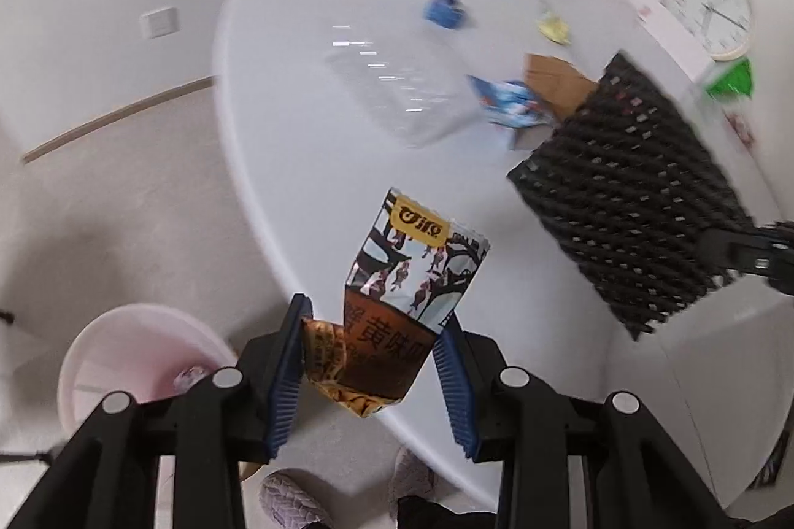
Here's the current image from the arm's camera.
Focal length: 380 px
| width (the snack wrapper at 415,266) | 2.9 centimetres |
